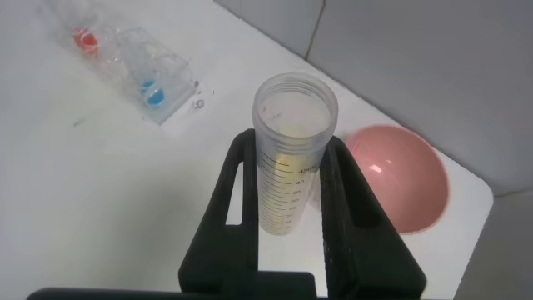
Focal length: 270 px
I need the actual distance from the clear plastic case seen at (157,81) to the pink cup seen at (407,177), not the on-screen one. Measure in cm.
About 38.4 cm.
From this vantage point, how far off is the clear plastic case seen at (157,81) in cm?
About 37.2 cm.
